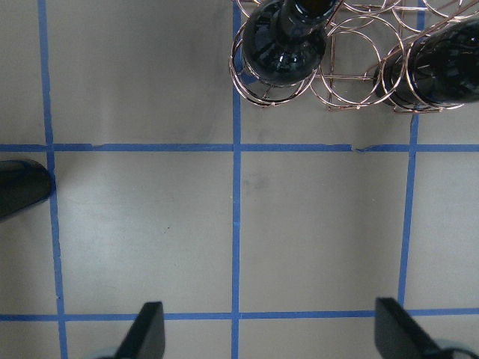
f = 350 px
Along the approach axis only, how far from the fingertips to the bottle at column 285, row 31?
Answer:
0.096m
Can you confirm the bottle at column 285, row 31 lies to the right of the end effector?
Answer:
Yes
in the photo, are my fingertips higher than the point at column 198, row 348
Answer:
Yes
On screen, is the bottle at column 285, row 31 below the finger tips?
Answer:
No
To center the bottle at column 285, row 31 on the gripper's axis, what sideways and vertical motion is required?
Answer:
Right: 0.019m, up: 0.154m
